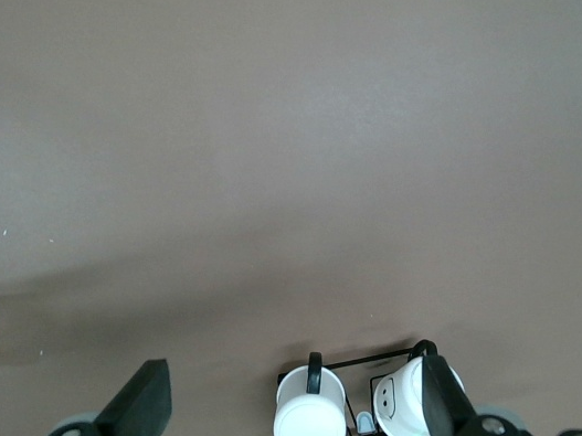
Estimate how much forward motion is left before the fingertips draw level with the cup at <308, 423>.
320 millimeters
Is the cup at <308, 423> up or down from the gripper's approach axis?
down
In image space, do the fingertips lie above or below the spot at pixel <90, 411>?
above
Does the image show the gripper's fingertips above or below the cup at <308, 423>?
above
